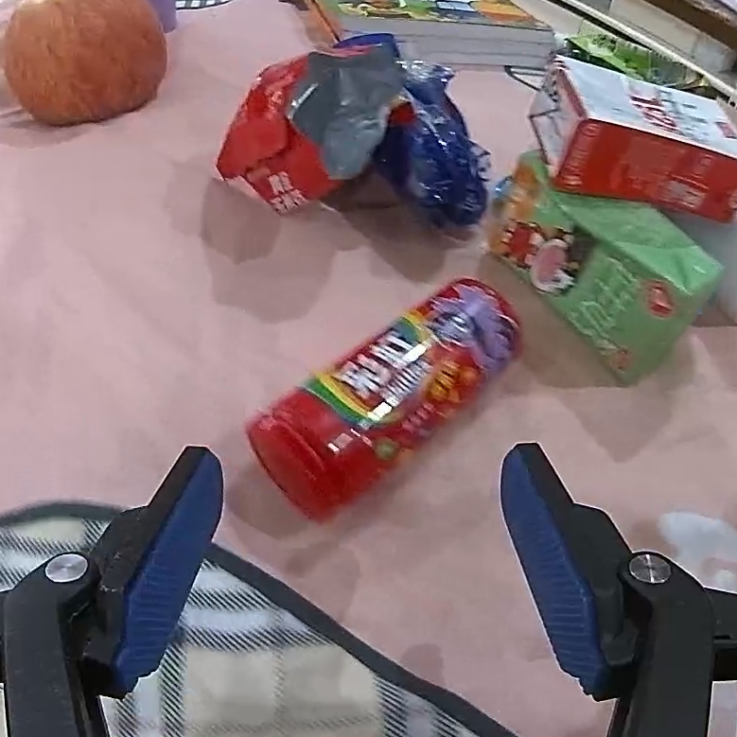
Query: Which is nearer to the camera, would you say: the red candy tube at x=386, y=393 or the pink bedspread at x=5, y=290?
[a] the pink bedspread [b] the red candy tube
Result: b
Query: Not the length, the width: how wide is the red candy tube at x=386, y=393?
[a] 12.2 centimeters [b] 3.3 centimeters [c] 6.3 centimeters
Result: b
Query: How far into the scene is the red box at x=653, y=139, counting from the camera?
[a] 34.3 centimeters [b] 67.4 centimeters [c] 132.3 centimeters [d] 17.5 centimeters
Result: d
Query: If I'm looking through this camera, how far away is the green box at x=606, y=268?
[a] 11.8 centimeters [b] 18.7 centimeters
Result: b
